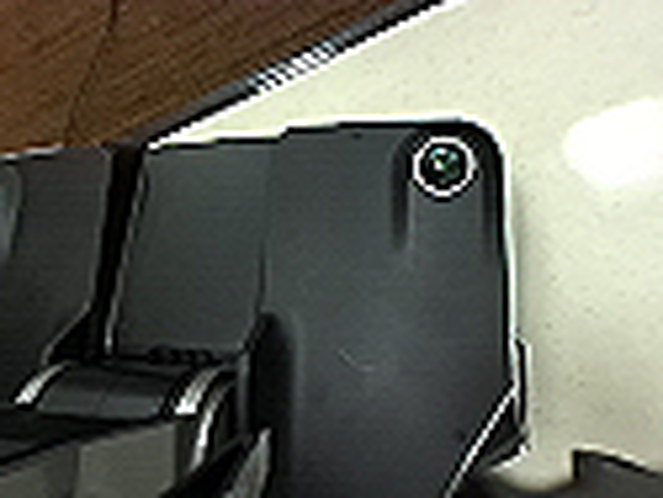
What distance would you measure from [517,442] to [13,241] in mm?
562

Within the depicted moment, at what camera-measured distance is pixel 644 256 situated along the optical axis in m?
0.625

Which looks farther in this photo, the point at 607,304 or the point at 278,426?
the point at 607,304

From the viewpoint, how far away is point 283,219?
18.36 inches

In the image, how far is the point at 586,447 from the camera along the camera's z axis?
616 millimetres

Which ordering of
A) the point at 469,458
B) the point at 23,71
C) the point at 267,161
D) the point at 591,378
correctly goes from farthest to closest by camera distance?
the point at 23,71 → the point at 591,378 → the point at 267,161 → the point at 469,458

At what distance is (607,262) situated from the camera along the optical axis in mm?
634

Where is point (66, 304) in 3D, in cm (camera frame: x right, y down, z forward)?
(-28.0, 5.9, 51.4)

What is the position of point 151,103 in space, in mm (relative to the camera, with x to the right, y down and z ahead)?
(-320, -261, 861)

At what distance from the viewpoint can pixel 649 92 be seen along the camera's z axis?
25.13 inches

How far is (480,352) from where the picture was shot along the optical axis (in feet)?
1.321

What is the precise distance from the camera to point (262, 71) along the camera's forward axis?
0.790m

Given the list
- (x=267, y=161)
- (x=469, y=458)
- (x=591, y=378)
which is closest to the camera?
(x=469, y=458)

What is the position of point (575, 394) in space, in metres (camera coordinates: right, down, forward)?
(0.325, 0.195, 0.628)

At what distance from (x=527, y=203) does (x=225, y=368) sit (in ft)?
1.544

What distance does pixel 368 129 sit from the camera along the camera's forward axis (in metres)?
0.463

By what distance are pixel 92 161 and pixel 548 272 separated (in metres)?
0.589

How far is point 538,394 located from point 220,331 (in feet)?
1.427

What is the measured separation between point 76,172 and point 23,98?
0.547 metres

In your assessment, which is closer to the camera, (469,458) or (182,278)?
(469,458)

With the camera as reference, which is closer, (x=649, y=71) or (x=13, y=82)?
(x=649, y=71)

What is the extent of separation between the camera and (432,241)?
43.1cm

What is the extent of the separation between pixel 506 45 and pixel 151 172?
0.519 meters
